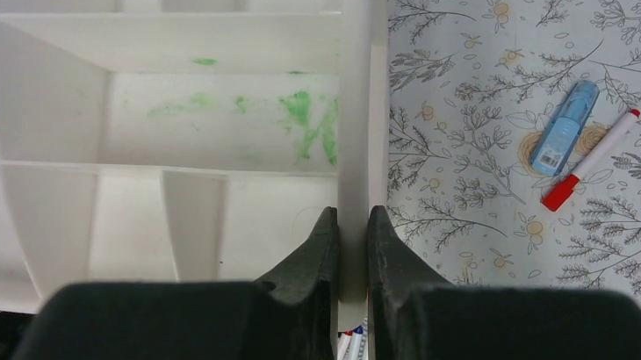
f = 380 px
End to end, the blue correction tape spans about 85 millimeters.
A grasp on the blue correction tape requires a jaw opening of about 24 millimeters.
